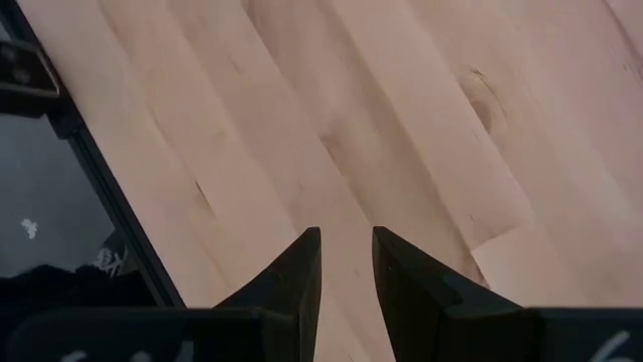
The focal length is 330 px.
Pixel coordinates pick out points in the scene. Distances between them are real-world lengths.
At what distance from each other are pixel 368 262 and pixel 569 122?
0.150 meters

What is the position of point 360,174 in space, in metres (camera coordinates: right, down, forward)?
(0.027, -0.006, 0.217)

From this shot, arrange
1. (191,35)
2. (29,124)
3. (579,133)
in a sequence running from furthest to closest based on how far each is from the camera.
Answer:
(29,124)
(191,35)
(579,133)

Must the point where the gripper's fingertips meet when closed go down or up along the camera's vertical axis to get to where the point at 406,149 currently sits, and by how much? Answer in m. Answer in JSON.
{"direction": "up", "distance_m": 0.041}

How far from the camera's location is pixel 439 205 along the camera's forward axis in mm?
209

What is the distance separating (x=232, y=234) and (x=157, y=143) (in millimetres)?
88

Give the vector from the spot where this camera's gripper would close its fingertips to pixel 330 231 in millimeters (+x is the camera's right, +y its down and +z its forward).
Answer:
(-4, 14, 113)

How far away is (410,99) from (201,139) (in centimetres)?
14.7

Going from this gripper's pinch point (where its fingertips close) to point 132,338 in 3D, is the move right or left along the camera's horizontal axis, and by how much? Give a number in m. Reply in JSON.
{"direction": "left", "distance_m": 0.031}

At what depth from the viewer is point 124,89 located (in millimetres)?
243

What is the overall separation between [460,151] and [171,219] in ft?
0.682

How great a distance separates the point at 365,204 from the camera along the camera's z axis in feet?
0.713

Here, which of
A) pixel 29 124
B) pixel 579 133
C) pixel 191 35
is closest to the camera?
pixel 579 133

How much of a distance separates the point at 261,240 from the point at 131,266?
111 mm

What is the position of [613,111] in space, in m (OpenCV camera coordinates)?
(0.173, -0.043, 0.191)

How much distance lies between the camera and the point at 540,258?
0.658 feet

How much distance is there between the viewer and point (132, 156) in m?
0.245

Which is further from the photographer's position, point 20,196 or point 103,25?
point 20,196

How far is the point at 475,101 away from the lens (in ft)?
0.667

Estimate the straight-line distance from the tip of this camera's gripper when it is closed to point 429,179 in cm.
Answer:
11.9

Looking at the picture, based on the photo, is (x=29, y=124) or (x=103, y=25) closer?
(x=103, y=25)

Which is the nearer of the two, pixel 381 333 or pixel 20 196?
pixel 381 333

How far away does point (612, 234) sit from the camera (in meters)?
0.193

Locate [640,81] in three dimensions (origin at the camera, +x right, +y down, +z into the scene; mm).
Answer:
(186, -59, 188)

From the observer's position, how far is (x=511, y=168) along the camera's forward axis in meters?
0.201

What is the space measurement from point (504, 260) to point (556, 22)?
0.485 ft

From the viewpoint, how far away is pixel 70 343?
3.6cm
